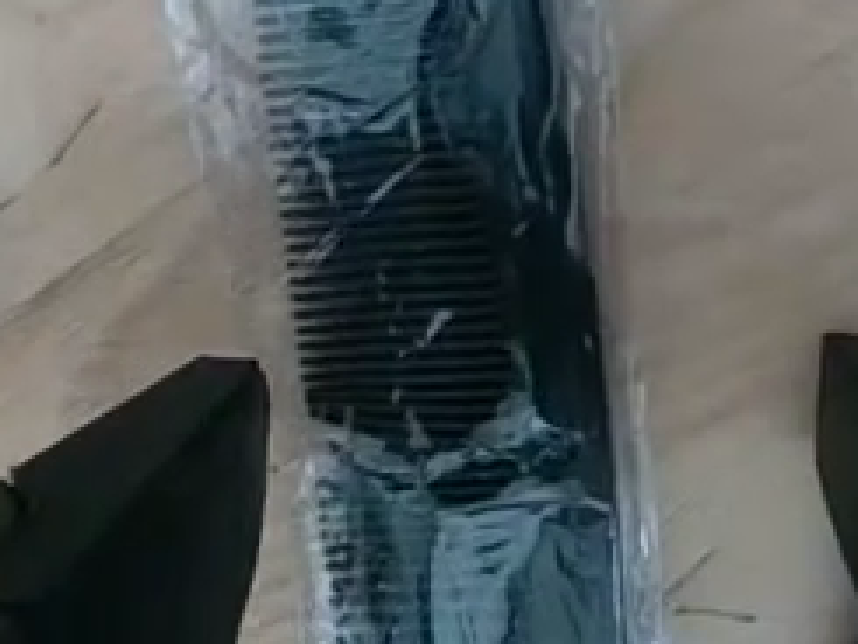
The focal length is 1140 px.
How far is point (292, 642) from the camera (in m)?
0.12
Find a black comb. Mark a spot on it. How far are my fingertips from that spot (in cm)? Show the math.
Where the fingertips would meet: pixel (541, 377), depth ≈ 11.0 cm
Black comb: pixel (414, 85), depth ≈ 10.0 cm
Forward = object depth − fingertip depth = 10.0 − 11.0 = -1.0 cm
Right of the fingertips ≈ -1.2 cm
Down from the fingertips ≈ -2.7 cm
Straight-line distance = √(forward² + right² + down²) = √((-1.0)² + (-1.2)² + (-2.7)²) = 3.1 cm
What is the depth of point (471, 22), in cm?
9.7
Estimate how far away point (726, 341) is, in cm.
9.9
